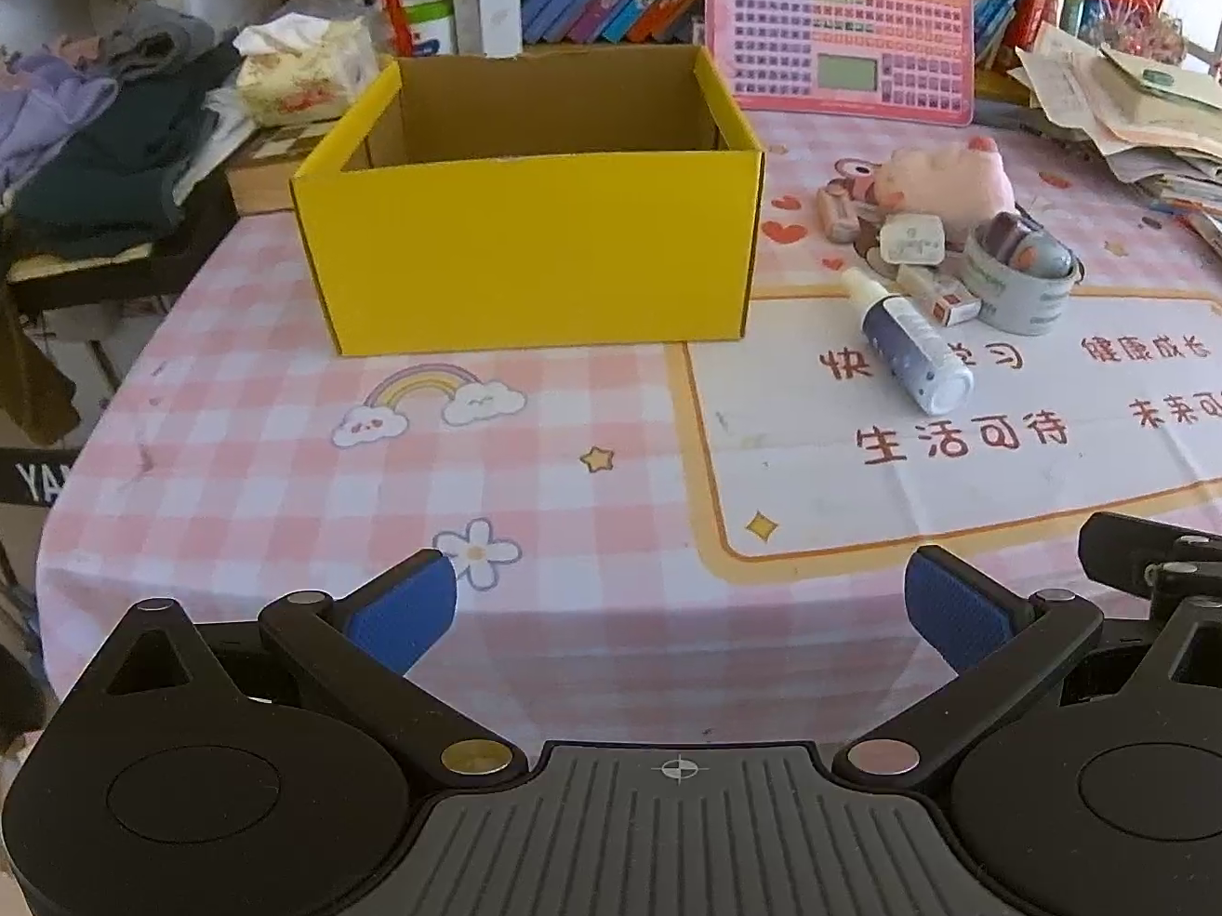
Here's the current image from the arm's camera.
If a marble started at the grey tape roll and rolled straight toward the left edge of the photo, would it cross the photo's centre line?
yes
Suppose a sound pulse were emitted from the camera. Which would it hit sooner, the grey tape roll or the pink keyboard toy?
the grey tape roll
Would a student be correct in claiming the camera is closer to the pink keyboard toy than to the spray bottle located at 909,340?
no
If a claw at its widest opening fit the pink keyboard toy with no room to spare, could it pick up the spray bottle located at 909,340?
yes
